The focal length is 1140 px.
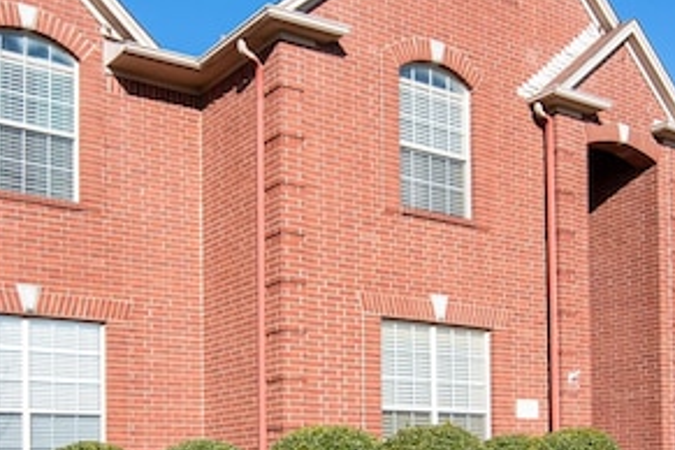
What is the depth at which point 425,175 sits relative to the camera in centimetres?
1595

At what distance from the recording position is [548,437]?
14.9 m

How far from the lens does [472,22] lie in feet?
55.1

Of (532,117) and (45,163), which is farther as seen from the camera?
(532,117)

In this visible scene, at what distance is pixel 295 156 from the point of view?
1423 centimetres

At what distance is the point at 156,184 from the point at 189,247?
3.10 feet

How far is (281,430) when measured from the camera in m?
13.5

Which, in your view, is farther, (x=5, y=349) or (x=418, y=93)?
(x=418, y=93)

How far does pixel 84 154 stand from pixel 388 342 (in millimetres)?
4617

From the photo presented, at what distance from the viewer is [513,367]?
16.3m

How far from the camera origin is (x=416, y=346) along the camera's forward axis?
15.3 m

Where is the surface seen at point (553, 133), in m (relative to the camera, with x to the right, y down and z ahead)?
(3.18, -1.34, 17.09)

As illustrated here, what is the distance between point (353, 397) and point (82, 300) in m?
3.60

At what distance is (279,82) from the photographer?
14.3m

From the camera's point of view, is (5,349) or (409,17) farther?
(409,17)

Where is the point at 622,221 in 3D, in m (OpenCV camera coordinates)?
(4.61, -0.05, 18.69)

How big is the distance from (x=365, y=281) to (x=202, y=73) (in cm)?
354

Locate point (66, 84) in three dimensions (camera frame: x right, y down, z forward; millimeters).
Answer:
(-3451, -1779, 14557)

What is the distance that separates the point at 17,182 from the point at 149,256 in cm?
198

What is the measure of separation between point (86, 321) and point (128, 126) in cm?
267

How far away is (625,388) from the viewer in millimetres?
17923
